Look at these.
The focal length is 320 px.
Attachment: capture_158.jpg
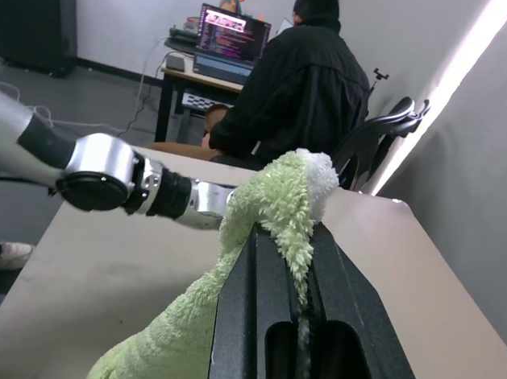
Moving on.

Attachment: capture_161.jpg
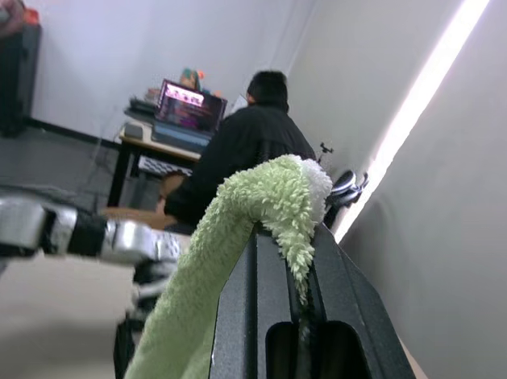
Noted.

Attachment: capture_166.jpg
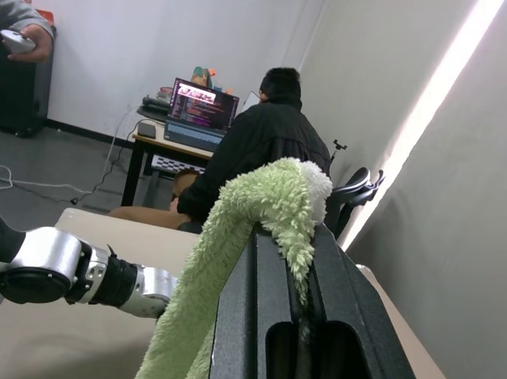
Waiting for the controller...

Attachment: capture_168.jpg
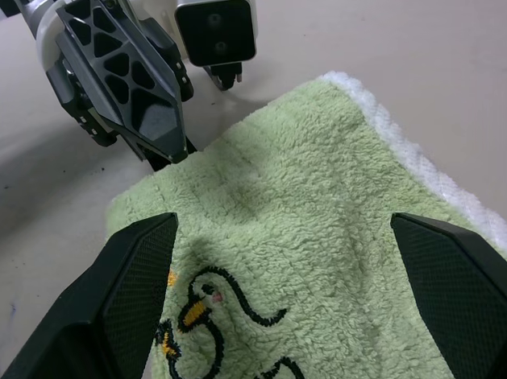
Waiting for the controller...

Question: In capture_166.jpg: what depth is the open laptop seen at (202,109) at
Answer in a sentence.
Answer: Seen from the camera, the open laptop seen at (202,109) lies at a depth of 1.518 m.

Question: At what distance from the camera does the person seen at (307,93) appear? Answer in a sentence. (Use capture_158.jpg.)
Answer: The distance between the lens and the person seen at (307,93) is 0.954 m.

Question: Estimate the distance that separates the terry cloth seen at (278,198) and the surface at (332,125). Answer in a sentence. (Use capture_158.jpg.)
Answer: distance from the terry cloth seen at (278,198) to the surface at (332,125) is roughly 0.993 m

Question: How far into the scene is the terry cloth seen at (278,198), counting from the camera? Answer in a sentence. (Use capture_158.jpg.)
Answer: Judging by eye, the terry cloth seen at (278,198) is 0.085 m from the camera.

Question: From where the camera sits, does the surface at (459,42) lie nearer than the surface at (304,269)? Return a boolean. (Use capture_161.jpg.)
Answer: False

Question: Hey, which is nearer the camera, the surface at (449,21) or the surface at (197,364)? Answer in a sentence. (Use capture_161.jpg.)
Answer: The nearer to the camera, of the surface at (449,21) and the surface at (197,364), is the surface at (197,364).

